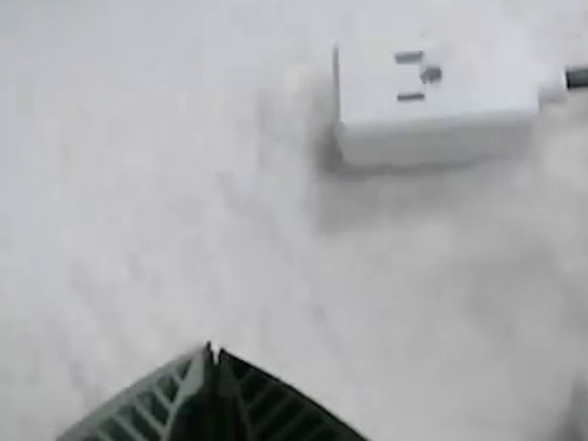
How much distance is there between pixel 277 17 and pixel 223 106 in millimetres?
35

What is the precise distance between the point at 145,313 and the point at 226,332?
2.7cm

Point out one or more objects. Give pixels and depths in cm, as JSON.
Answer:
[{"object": "socket", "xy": [437, 100], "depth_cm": 19.2}]

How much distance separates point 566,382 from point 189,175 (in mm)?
120

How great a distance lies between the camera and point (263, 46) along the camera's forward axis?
24.2 cm

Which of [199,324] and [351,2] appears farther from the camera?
[351,2]

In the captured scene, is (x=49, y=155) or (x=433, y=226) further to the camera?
(x=49, y=155)

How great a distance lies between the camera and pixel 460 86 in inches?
7.53

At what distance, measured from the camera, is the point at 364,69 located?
202 mm

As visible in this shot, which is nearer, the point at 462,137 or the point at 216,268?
the point at 462,137

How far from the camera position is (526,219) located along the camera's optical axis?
0.636ft

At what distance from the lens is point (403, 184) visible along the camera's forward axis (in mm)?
208

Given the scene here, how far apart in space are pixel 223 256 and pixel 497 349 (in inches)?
3.10

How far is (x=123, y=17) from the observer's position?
0.875 ft

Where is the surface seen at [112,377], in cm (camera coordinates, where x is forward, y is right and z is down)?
(21.2, -5.1, 4.4)

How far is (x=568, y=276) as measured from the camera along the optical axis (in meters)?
0.185

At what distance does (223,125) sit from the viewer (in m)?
0.235

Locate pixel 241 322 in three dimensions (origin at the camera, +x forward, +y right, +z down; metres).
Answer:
(0.207, -0.014, 0.028)
